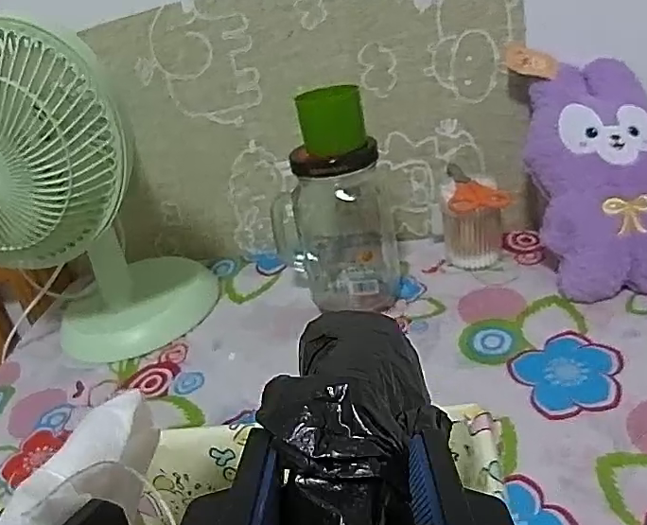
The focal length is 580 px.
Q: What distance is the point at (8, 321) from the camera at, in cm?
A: About 73.2cm.
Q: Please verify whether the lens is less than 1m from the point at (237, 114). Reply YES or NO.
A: YES.
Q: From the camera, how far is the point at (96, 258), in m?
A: About 0.524m.
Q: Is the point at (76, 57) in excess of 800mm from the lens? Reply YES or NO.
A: NO.
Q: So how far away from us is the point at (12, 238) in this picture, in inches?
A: About 16.2in.
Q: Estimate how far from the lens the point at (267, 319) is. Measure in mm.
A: About 517mm.
